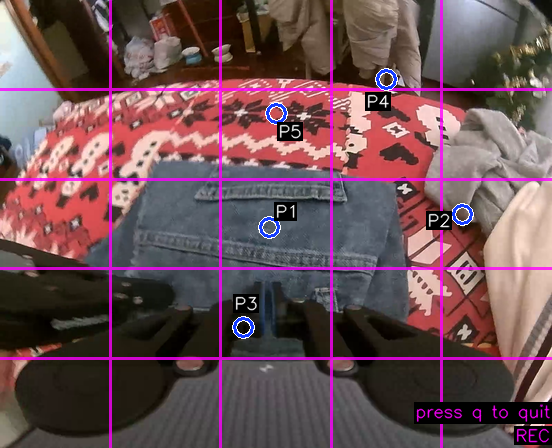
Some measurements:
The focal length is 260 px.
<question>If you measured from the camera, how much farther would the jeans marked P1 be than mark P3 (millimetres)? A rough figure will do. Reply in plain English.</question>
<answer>100 millimeters behind.</answer>
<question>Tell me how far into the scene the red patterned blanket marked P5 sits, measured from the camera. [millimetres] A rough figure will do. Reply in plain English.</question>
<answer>The camera is 298 millimeters from the red patterned blanket marked P5.</answer>
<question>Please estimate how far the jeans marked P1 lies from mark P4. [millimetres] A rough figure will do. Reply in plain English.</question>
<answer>1331 millimeters</answer>
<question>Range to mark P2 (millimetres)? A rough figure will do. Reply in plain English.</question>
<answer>182 millimeters from the camera.</answer>
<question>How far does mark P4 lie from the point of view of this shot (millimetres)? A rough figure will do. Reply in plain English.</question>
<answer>About 1074 millimeters from the camera.</answer>
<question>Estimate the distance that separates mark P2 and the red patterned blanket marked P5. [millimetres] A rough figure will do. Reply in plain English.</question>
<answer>It comes to 240 millimeters.</answer>
